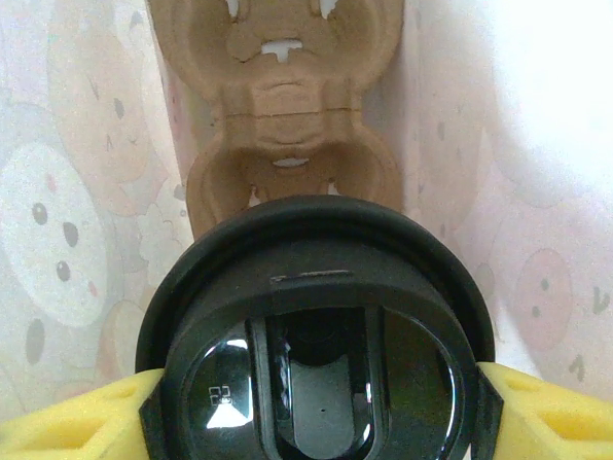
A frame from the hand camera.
Prompt: Compute the depth of the glossy black-lidded takeout coffee near x=317, y=376 in camera coordinates.
Response: 82 millimeters

Prompt: Based on this photo, what's the distance between the glossy black-lidded takeout coffee near x=317, y=376 and point x=278, y=230?
Response: 32 millimeters

Prompt: Are the camera and point x=226, y=332 separated by more than 200 millimeters?
Response: no

Prompt: Quick one: point x=278, y=230 nearer the lens than point x=529, y=418?
Response: no

Prompt: Under 60 millimeters from the camera, point x=443, y=326?
Response: no

Prompt: Estimate depth: point x=383, y=394.
Response: 83 millimeters

